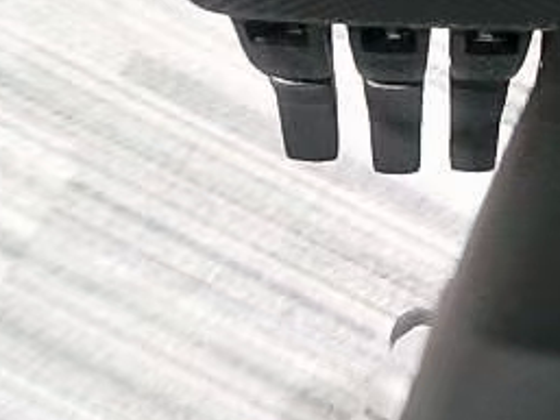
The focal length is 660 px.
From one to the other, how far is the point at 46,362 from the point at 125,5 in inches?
13.22

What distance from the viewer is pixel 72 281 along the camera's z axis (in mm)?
661

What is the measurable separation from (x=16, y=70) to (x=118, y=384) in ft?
1.00

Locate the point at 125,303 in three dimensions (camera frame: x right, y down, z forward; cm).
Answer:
(-13.3, 8.6, 64.7)

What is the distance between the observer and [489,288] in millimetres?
71

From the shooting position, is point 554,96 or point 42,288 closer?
point 554,96

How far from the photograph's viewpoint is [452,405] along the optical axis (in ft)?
0.26

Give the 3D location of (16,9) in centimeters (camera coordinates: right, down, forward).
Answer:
(-23.4, -18.4, 71.2)

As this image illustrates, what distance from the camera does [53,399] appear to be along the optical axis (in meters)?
0.65

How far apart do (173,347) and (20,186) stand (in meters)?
0.20

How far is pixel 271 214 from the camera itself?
2.068ft

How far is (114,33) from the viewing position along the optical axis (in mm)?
688

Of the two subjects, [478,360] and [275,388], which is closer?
[478,360]

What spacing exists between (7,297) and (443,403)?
0.65 m

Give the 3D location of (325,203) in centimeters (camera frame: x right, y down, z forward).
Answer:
(4.3, -0.6, 62.1)

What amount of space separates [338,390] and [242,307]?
11.5 cm

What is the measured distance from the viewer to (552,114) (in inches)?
2.41

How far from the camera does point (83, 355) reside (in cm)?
64.9

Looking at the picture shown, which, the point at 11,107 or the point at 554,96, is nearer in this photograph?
the point at 554,96

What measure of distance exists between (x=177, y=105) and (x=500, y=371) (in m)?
0.61

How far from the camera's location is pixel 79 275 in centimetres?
66.1
